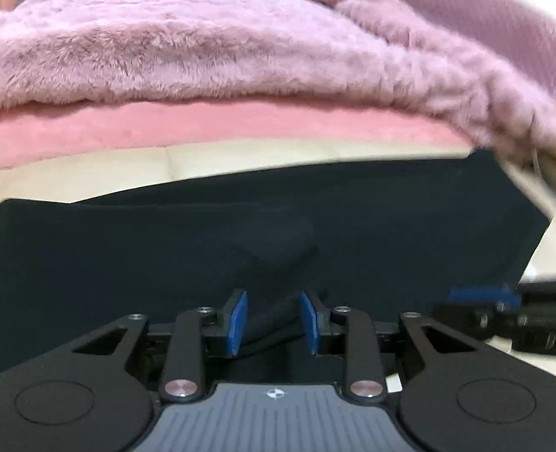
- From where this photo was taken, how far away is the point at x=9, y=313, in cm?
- About 12.7 centimeters
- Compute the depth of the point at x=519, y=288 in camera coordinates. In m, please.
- About 0.172 meters
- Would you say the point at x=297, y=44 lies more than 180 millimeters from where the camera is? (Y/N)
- Y
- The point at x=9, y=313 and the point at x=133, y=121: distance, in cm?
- About 26.0 centimeters
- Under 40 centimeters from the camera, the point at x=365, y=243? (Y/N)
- Y
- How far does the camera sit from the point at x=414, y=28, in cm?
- About 67.7 centimeters
